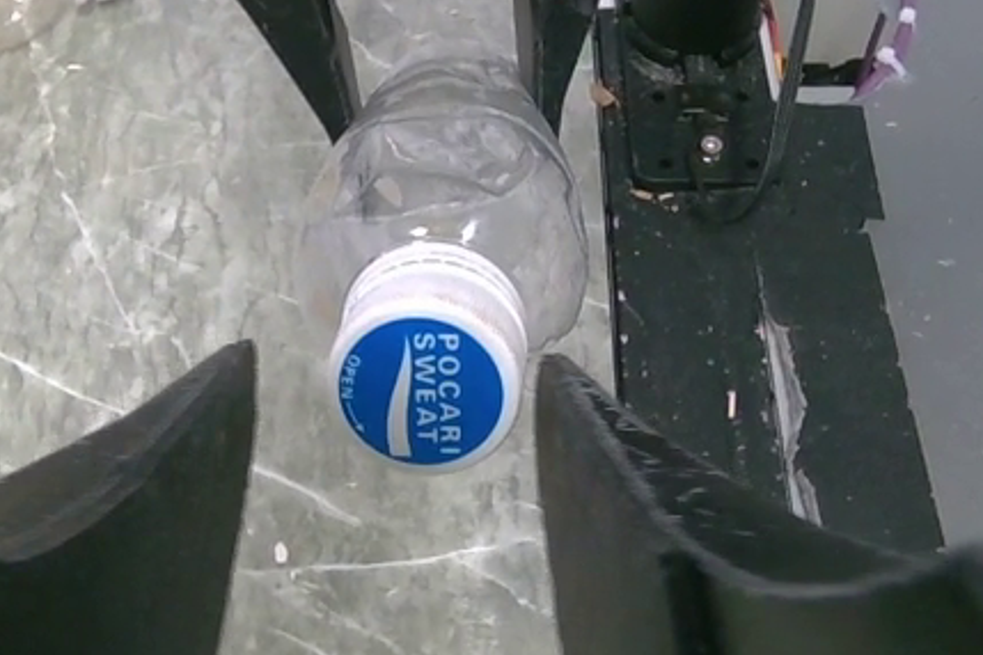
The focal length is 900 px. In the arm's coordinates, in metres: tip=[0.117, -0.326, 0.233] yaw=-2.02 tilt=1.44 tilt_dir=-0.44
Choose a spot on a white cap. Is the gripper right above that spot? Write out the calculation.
White cap: pixel (427, 358)
Going straight down, the gripper lands at: (396, 373)
Offset right in the picture ≈ 0.007 m
Offset up in the picture ≈ -0.007 m
Picture right, in the arm's axes = (cos(yaw), sin(yaw)) = (cos(-2.02), sin(-2.02)) = (-0.434, -0.901)
Picture up, in the arm's axes = (-sin(yaw), cos(yaw)) = (0.901, -0.434)
Move = offset right × picture right + offset up × picture up = 0.007 × (-0.434, -0.901) + (-0.007) × (0.901, -0.434) = (-0.009, -0.003) m
Goal = tip + move = (0.117, -0.326) + (-0.009, -0.003) = (0.108, -0.329) m
Length of the move = √((-0.009)² + (-0.003)²) = 0.009 m
Lined up (within 0.02 m)? 0.009 < 0.02, so yes
